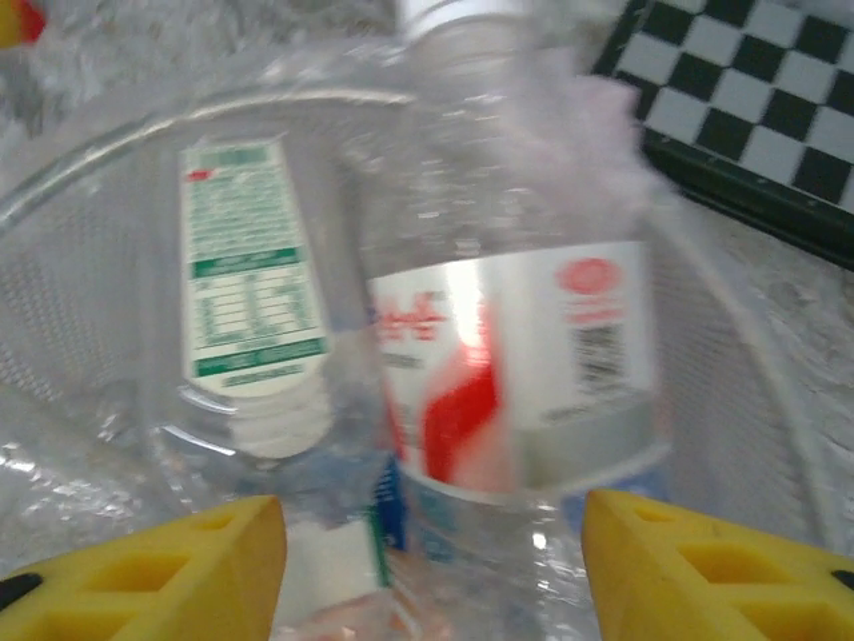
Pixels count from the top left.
gripper approach distance the barcode located at [601, 351]	2.3 cm
left/right shift for the barcode located at [601, 351]	Right 3.4 cm
